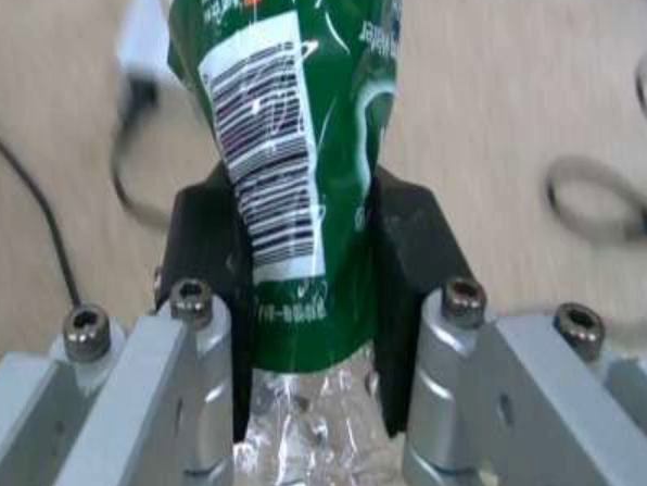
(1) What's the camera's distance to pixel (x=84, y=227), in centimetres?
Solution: I'd estimate 48 centimetres.
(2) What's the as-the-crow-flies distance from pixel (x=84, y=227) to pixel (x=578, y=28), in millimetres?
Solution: That's roughly 695 millimetres.
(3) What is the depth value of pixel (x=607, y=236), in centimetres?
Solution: That's 62 centimetres.
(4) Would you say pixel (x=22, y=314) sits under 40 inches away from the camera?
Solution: yep
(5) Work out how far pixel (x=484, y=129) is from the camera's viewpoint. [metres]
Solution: Estimated at 0.66 metres.
